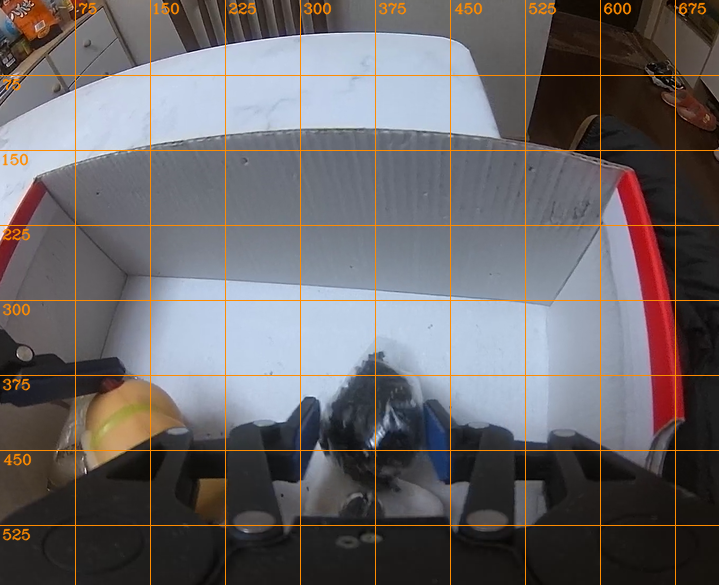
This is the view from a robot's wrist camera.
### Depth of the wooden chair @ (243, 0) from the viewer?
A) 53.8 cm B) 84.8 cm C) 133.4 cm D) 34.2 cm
B

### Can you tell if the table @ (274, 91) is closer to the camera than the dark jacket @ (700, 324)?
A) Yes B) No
B

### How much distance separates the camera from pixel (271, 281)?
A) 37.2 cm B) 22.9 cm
B

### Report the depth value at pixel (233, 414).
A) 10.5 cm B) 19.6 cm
B

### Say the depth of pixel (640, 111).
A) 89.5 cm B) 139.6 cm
B

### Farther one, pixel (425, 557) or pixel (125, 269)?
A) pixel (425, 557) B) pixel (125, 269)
B

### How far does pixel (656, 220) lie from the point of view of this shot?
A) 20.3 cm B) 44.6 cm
A

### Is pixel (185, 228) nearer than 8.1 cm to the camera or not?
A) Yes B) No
B

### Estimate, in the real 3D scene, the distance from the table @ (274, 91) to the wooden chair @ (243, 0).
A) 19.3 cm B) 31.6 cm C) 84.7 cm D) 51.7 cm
C

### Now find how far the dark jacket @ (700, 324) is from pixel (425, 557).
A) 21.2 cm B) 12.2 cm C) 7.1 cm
A

